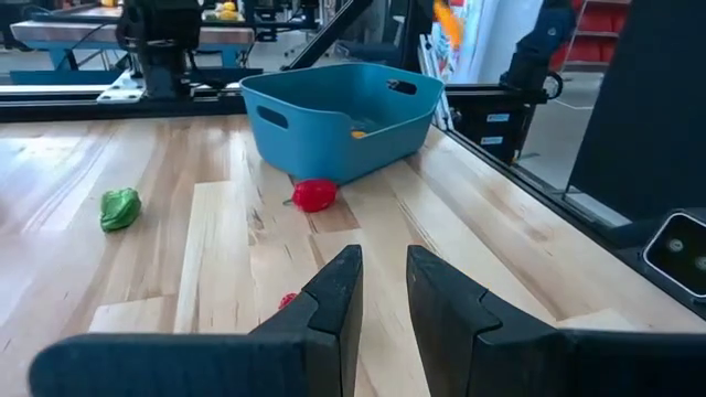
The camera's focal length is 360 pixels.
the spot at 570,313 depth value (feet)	0.7
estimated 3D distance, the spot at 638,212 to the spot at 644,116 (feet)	1.5
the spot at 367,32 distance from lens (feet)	10.5
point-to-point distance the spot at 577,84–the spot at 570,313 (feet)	13.3
